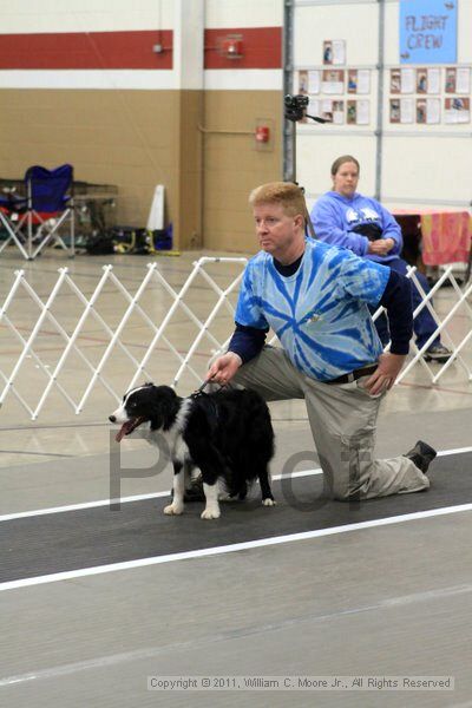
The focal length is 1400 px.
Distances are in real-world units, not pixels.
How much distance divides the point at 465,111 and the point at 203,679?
429 inches

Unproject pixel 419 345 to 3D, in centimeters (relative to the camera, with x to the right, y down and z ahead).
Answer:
(113, -5, 862)

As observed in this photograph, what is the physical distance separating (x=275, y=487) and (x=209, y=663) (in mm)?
1900

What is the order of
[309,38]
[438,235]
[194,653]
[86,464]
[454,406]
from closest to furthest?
1. [194,653]
2. [86,464]
3. [454,406]
4. [438,235]
5. [309,38]

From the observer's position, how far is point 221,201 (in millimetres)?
15906

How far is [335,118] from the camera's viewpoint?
48.6 ft

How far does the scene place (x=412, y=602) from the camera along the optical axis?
4.07m

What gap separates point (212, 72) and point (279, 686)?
42.6ft

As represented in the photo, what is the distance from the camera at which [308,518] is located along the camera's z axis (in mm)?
5012

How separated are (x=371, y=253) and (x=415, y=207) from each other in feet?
21.6

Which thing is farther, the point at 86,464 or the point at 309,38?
the point at 309,38

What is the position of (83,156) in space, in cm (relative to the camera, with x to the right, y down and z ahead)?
(-185, -239, 1689)

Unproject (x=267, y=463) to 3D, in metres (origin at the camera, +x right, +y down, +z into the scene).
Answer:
(0.11, 0.40, 5.09)

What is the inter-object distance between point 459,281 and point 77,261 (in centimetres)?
425

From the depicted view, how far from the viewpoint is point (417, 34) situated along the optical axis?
45.8 feet

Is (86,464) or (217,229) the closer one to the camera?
(86,464)

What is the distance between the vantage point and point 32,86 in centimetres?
1733

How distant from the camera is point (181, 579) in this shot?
4.30 meters

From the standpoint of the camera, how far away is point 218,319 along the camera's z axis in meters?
10.7

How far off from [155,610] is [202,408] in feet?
3.35

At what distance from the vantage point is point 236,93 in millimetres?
15555

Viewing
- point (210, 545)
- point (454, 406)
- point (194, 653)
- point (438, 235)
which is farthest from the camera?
point (438, 235)

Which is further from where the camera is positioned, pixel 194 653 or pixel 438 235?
pixel 438 235
